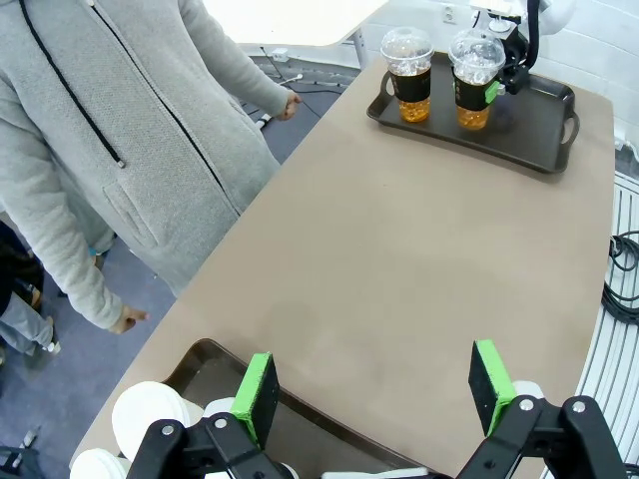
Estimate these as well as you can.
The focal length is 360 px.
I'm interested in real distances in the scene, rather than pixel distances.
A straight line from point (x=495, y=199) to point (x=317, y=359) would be 37.0 cm long.
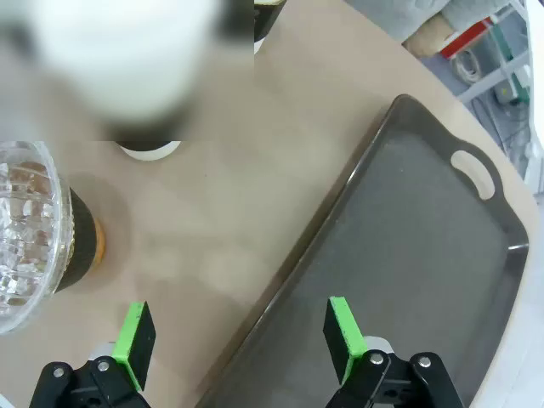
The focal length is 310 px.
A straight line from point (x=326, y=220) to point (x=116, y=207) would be 17.4 cm long.
